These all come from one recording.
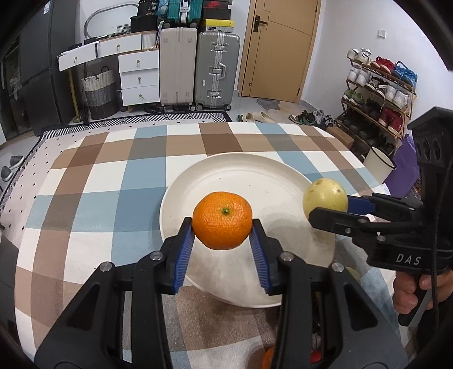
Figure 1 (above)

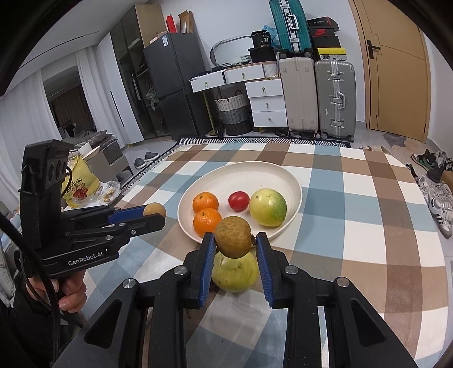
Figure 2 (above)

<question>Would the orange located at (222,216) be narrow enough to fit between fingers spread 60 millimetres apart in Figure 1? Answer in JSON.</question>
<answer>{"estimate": true}</answer>
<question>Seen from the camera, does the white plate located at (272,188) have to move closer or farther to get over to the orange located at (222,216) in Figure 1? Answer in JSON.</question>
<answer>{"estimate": "closer"}</answer>
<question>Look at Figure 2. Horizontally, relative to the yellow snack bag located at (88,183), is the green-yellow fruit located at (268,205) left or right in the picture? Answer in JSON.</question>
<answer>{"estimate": "right"}</answer>
